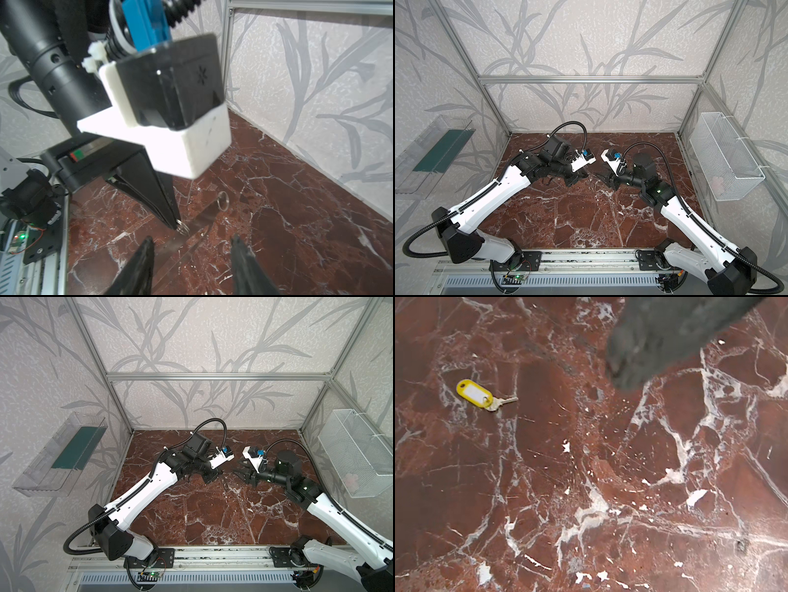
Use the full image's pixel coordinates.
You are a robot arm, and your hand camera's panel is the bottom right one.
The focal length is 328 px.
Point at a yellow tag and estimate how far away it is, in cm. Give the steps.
Pixel: (472, 391)
Edge pixels: (456, 386), (504, 404)
Size in the image = √((504 - 456)² + (404 - 386)²) = 51 px
Actual size ≈ 6.2 cm
Depth = focal length · actual size / size in the image = 328 · 6.2 / 51 = 39.9 cm
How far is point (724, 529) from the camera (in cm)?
36.3
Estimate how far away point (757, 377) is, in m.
0.417
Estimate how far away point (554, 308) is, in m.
0.438
